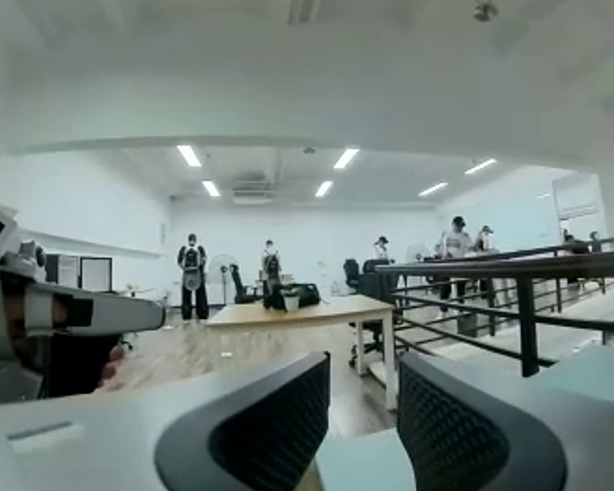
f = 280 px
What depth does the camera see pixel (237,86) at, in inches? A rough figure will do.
Approx. 88in
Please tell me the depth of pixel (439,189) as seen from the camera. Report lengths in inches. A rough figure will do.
Approx. 185in
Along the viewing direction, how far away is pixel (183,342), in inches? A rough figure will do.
Approx. 151in
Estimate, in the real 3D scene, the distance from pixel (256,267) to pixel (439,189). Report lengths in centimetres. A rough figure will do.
Approx. 387cm
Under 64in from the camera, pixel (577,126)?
No
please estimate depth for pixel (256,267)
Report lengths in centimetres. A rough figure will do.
Approx. 566cm
